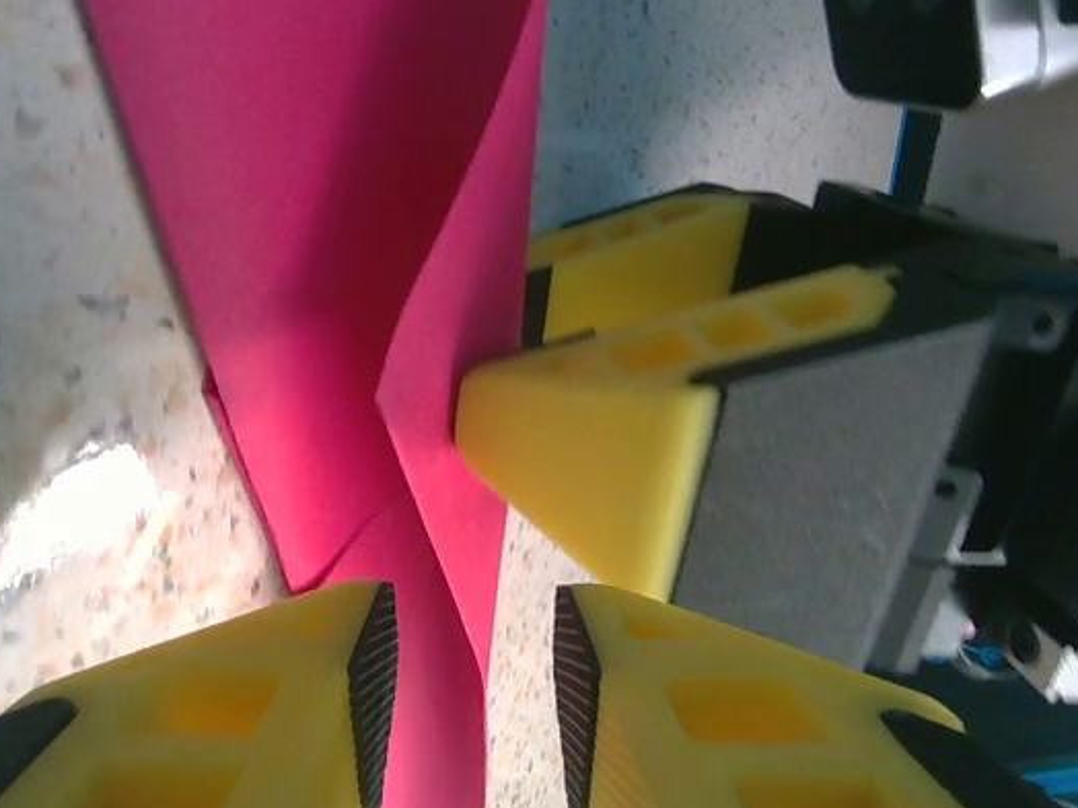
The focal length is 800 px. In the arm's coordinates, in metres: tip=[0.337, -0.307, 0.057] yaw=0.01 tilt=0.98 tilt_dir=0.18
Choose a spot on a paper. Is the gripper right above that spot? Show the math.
Paper: pixel (321, 48)
Going straight down, the gripper lands at: (221, 499)
Error right in the picture ≈ 0.021 m
Error up in the picture ≈ 0.064 m
Picture right, in the arm's axes = (cos(yaw), sin(yaw)) = (cos(0.01), sin(0.01)) = (1.000, 0.010)
Picture up, in the arm's axes = (-sin(yaw), cos(yaw)) = (-0.010, 1.000)
Move = error right × picture right + error up × picture up = 0.021 × (1.000, 0.010) + 0.064 × (-0.010, 1.000) = (0.020, 0.064) m
New position = tip + move = (0.337, -0.307) + (0.020, 0.064) = (0.357, -0.243) m
Length of the move = √(0.020² + 0.064²) = 0.067 m
Lined up (within 0.02 m)? 0.067 ≥ 0.02, so no
